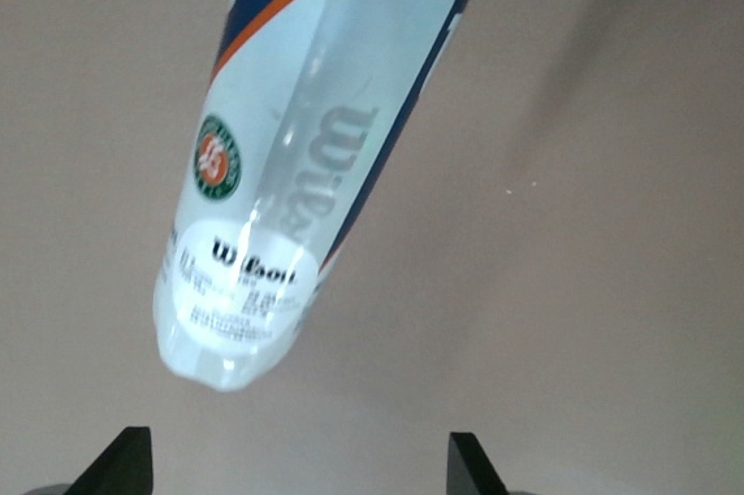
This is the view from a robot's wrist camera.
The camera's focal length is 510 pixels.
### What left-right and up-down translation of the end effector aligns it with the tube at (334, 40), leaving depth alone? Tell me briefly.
Approximately 0.4 inches right and 5.1 inches up.

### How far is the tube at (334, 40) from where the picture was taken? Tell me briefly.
Looks like 5.7 inches.

